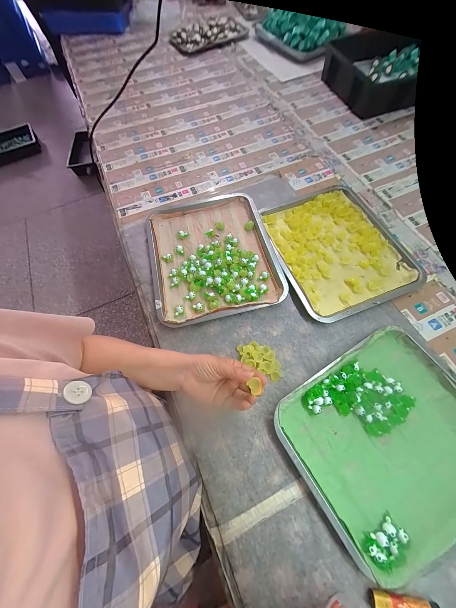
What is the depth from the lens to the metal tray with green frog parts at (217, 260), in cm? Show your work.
Opposite edges: (154, 306), (284, 276)
Physical size across the view: about 29.5 cm
Size in the image = sqrt((284 - 154)^2 + (306 - 276)^2) = 133 px
Focal length: about 220 px
Depth = focal length * physical size / size in the image = 220 * 29.5 / 133 = 48.8 cm
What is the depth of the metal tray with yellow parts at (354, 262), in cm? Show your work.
Opposite edges: (288, 280), (394, 236)
Physical size across the view: about 25.6 cm
Size in the image = sqrt((394 - 288)^2 + (280 - 236)^2) = 115 px
Depth = focal length * physical size / size in the image = 220 * 25.6 / 115 = 49.0 cm
